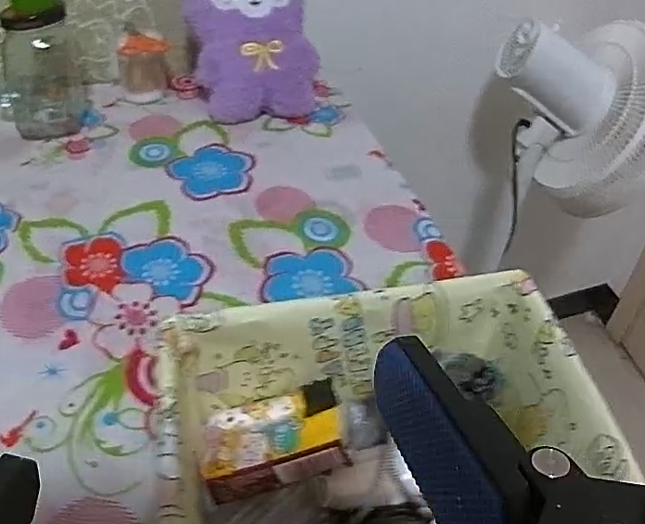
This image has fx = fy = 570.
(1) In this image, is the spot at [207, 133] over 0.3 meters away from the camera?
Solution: Yes
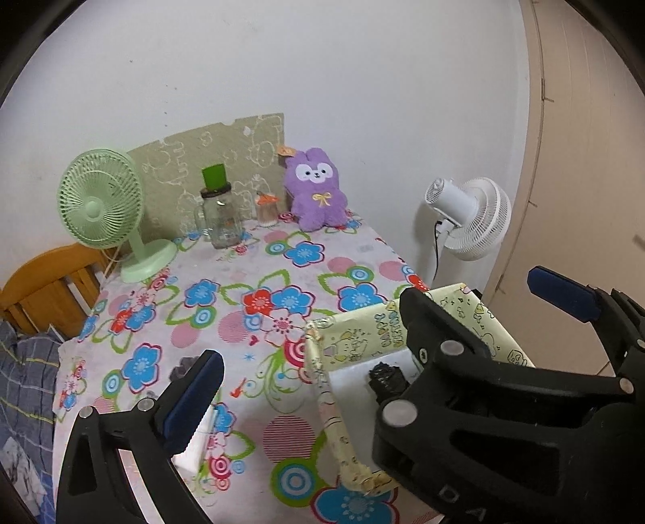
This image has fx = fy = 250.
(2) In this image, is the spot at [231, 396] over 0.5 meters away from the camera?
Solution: No
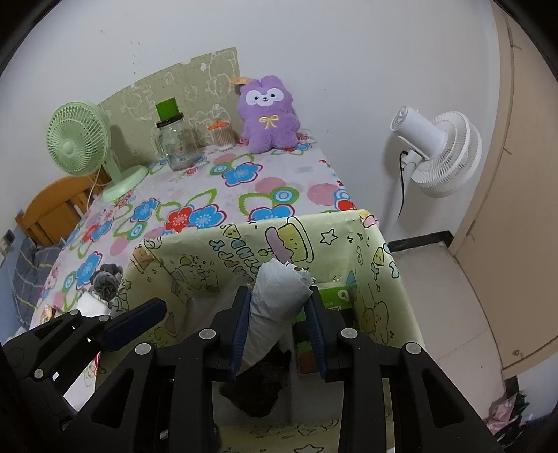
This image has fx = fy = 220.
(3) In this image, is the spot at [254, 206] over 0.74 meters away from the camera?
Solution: No
